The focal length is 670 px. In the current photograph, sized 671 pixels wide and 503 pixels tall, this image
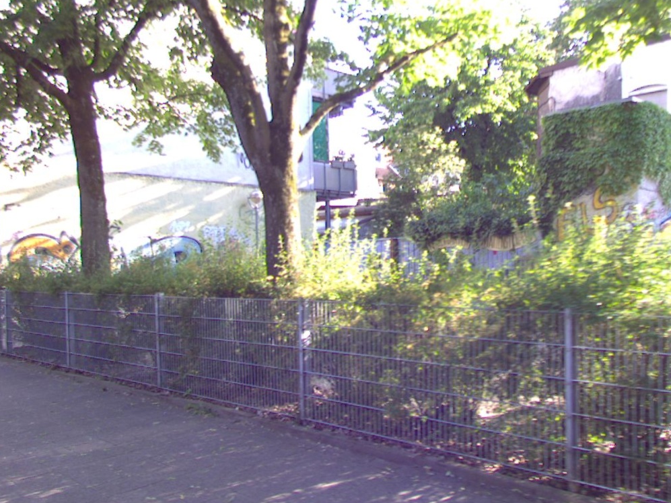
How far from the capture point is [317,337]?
5837 millimetres

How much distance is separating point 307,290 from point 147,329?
281 cm

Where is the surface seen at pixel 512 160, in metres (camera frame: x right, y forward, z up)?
(7.06, 26.41, 3.52)

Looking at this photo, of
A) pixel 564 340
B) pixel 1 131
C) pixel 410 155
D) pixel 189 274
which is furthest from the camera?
pixel 410 155

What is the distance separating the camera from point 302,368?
586 cm

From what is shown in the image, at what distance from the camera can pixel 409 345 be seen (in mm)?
4969

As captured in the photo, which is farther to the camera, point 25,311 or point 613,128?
point 613,128

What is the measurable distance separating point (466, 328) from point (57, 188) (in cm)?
1488

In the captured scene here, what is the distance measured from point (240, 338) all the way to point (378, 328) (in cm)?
158

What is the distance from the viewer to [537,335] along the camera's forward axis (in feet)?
13.6

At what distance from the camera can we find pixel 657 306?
363cm

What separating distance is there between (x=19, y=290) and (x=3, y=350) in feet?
5.06

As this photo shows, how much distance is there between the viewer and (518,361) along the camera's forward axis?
436 cm

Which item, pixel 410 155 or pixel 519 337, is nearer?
pixel 519 337

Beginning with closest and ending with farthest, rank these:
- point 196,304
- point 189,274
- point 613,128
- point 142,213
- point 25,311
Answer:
point 196,304
point 189,274
point 25,311
point 613,128
point 142,213

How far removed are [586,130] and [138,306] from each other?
37.1 ft

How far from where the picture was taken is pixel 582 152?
49.4ft

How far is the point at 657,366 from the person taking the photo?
367 centimetres

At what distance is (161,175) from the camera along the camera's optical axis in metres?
19.3

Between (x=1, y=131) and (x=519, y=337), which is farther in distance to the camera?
(x=1, y=131)

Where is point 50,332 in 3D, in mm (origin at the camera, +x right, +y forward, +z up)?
(-4182, 10217, -1177)

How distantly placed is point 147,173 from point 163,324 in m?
12.2

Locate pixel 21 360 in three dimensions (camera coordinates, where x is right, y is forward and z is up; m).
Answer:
(-4.85, 10.78, -1.65)
